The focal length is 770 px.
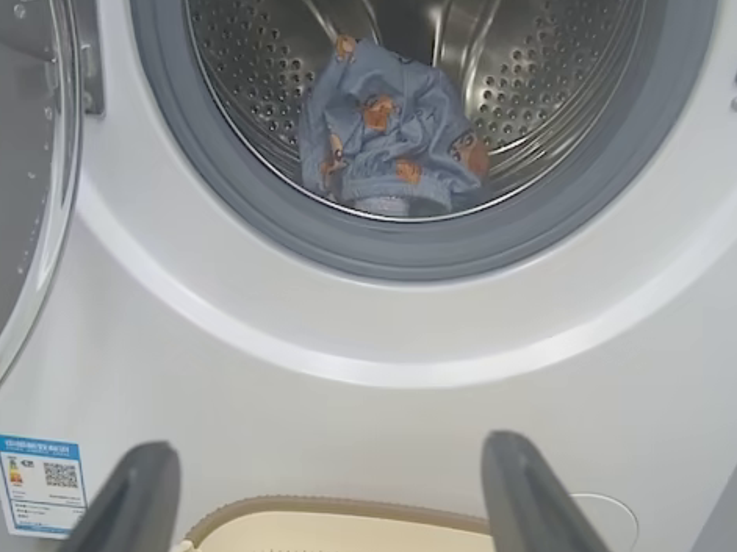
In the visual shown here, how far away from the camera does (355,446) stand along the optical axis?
0.558m

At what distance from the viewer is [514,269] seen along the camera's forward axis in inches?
20.10

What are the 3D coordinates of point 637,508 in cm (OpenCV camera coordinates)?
(20.9, 18.2, 58.8)

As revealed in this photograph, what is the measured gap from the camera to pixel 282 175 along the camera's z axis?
1.829 ft

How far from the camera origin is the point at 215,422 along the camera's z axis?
54.9cm

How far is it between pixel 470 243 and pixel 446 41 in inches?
13.83

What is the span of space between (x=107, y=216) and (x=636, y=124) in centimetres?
33.1

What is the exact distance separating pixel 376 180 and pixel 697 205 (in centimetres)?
22.6

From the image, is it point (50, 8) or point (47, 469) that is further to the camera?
point (47, 469)

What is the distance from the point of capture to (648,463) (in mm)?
565

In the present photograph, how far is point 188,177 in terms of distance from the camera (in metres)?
0.480

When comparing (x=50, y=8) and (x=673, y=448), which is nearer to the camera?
(x=50, y=8)

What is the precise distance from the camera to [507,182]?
558 mm

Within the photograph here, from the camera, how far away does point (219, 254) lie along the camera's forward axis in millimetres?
505

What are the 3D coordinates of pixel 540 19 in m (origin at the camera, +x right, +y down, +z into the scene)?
(0.165, -0.246, 0.751)

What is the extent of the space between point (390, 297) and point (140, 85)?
209 mm

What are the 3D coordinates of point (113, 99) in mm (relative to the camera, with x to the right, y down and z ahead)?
(-152, -104, 455)

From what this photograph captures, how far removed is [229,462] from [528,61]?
19.21 inches

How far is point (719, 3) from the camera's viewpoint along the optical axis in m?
0.433

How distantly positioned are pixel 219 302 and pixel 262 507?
0.480 feet
